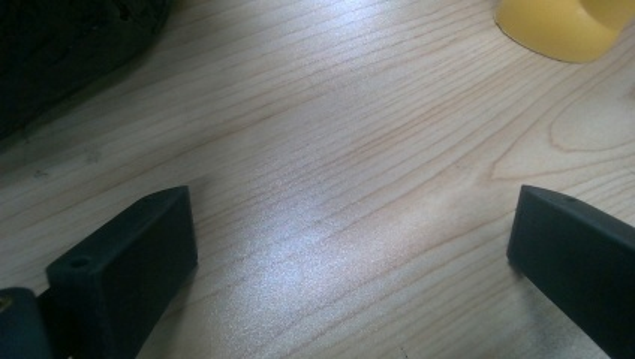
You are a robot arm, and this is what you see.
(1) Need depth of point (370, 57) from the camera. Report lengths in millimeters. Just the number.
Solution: 134
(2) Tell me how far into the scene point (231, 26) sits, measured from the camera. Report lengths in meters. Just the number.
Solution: 0.140
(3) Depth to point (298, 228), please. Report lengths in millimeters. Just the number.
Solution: 103
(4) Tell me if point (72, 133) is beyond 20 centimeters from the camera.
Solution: no
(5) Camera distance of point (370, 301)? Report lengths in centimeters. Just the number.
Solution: 9.4
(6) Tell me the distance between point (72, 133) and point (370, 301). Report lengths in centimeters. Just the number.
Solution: 11.5
